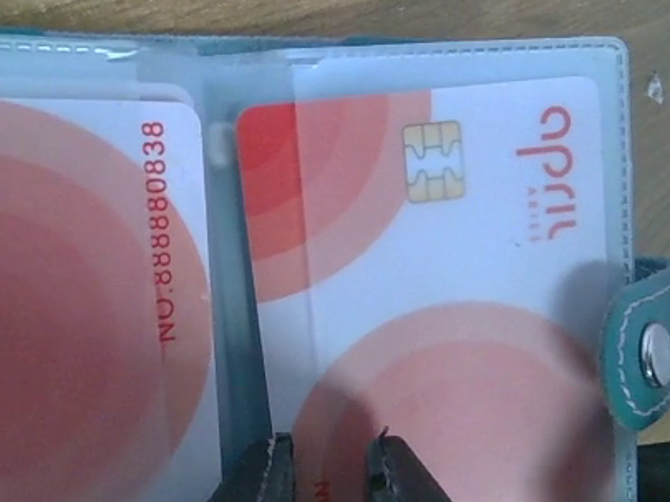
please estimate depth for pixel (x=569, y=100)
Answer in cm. Estimated at 9.7 cm.
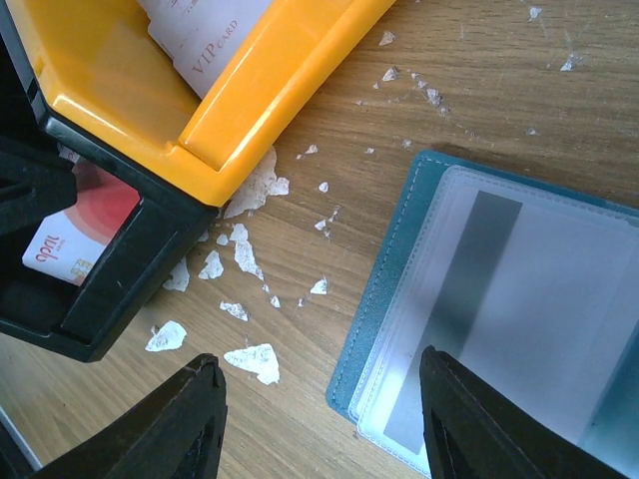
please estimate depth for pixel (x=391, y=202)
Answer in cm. Estimated at 14.9 cm.
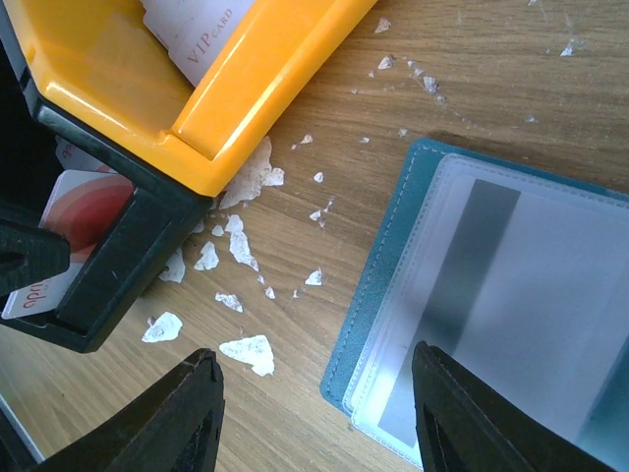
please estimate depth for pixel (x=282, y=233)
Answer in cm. Estimated at 17.1 cm.
